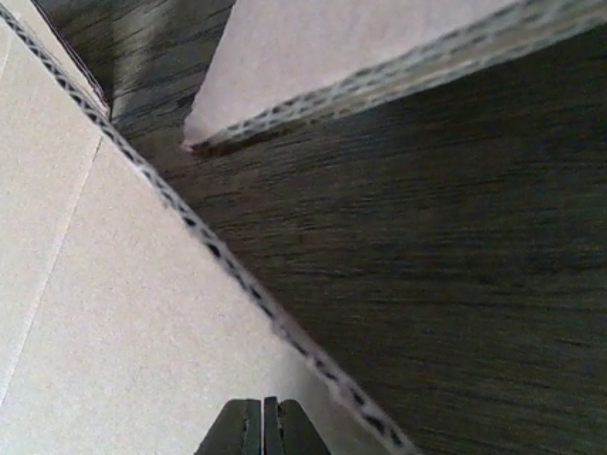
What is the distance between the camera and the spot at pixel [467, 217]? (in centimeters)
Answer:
8.5
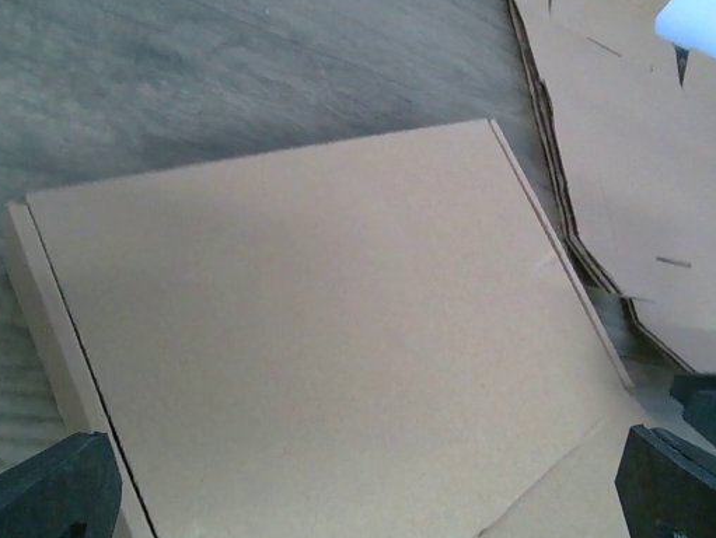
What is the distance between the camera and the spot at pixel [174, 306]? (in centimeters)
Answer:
19.0
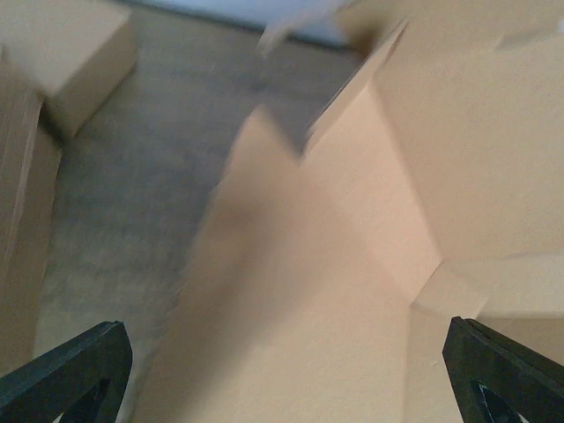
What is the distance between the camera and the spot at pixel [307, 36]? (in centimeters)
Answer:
47.6
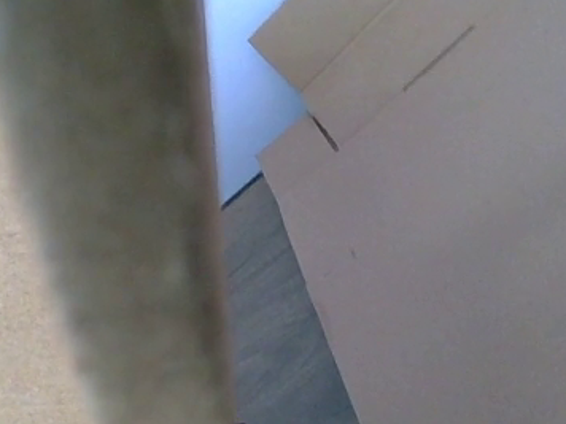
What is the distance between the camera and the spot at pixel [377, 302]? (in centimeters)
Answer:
35.1
